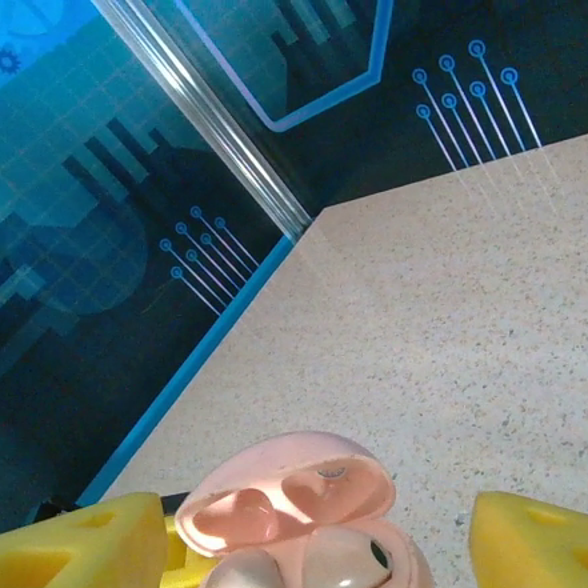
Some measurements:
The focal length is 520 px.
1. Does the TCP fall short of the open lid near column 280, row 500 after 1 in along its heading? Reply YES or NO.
NO
